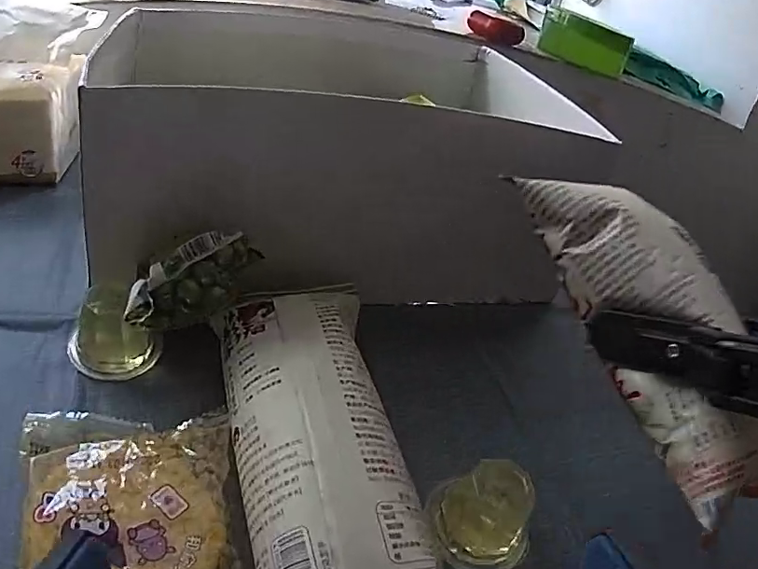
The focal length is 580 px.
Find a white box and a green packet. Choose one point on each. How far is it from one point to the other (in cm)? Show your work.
White box: at (269, 123), depth ≈ 22.7 cm
Green packet: at (186, 287), depth ≈ 23.0 cm
Gap across the image ≈ 7.8 cm
Depth gap = 23.0 - 22.7 = 0.3 cm
Total distance = √(gap across the image² + depth gap²) = √(7.8² + 0.3²) = 7.8 cm
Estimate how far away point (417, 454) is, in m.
0.245
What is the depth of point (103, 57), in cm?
25.3
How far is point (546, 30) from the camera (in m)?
0.495
